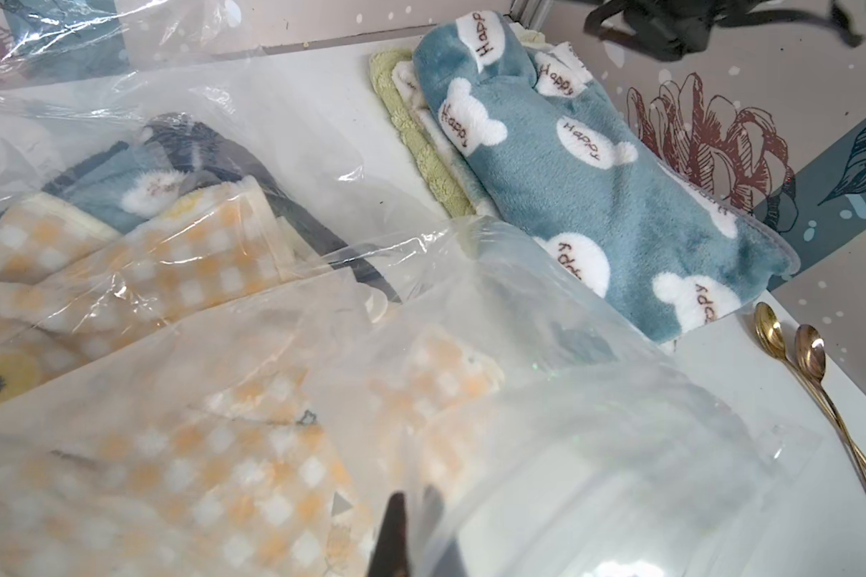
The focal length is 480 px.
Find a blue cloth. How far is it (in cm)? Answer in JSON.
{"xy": [667, 253], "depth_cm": 36.6}
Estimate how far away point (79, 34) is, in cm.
44.3
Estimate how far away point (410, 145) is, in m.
0.491
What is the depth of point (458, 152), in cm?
45.1
